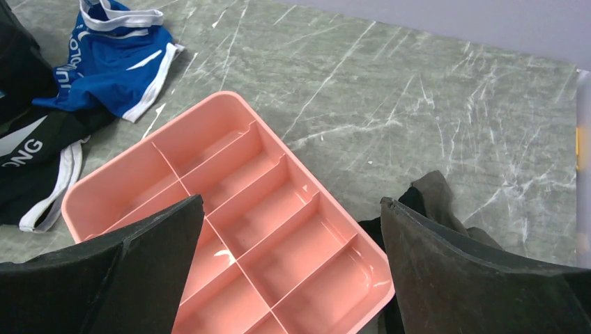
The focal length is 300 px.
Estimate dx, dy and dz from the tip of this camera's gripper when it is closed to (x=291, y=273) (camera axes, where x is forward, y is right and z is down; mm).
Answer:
(218, -6, 113)

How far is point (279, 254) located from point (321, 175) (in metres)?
0.12

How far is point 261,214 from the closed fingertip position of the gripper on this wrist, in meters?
0.26

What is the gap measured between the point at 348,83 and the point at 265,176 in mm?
221

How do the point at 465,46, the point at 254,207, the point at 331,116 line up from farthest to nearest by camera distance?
the point at 465,46, the point at 331,116, the point at 254,207

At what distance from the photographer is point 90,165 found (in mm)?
442

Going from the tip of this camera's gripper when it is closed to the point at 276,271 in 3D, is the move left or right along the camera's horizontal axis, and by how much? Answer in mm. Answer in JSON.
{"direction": "left", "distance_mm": 24}

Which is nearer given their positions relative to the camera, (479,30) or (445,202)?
(445,202)

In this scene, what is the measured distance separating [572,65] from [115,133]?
725 millimetres

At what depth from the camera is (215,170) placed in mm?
390

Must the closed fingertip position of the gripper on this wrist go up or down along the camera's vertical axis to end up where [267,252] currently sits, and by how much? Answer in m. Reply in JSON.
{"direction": "down", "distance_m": 0.089}

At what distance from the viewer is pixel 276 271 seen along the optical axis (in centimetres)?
36.9

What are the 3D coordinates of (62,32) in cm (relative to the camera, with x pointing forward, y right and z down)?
(56.1, -44.8, -25.0)

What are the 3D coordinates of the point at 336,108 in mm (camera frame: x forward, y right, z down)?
(461, 54, -88)

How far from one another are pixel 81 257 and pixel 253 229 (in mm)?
324

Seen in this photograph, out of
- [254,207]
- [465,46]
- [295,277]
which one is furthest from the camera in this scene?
[465,46]

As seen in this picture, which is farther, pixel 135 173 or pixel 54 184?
pixel 54 184

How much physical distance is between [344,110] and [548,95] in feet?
1.02

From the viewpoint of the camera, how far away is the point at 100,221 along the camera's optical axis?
35.7 centimetres

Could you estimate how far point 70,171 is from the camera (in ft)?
1.43

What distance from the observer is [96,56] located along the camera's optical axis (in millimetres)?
501

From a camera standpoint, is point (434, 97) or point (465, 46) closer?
point (434, 97)

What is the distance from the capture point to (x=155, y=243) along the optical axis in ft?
0.33

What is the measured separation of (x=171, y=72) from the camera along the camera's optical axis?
19.98 inches

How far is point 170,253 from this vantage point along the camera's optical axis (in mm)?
114

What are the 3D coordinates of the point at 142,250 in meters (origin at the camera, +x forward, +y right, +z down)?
(0.093, -0.049, 0.027)

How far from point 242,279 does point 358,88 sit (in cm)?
32.4
